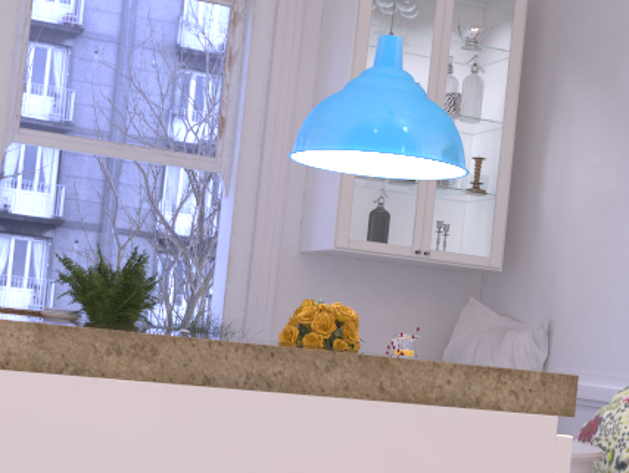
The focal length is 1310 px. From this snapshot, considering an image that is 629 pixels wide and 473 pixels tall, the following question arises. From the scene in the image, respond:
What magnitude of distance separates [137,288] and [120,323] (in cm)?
15

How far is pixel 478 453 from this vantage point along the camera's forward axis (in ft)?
4.41

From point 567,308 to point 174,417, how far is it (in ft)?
14.6

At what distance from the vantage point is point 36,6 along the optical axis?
5610 mm

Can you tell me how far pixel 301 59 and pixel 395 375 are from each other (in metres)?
4.68

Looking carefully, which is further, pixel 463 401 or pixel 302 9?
pixel 302 9

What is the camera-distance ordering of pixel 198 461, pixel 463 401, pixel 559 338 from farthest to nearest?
pixel 559 338 → pixel 463 401 → pixel 198 461

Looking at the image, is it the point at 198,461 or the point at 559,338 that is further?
the point at 559,338

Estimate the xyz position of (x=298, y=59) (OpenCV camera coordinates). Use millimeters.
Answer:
(-73, -787, 5873)

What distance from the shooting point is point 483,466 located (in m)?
1.35

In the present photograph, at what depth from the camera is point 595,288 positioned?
5.33 metres

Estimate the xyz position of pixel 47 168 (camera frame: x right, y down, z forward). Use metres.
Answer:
(-1.79, -0.45, 8.79)

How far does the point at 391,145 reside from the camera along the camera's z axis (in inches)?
151

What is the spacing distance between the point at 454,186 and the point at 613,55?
0.87 meters

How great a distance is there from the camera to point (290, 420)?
4.16 feet

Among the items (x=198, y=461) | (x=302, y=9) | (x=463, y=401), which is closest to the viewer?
(x=198, y=461)

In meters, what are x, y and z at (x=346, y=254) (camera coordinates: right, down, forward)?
(0.14, 0.08, 5.70)

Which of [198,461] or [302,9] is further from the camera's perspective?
[302,9]

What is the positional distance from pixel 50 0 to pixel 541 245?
2372 mm

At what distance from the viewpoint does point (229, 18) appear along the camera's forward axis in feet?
19.5

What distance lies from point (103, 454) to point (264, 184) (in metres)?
4.63

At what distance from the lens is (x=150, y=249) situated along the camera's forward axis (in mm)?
9038

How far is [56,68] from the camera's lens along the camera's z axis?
5633mm
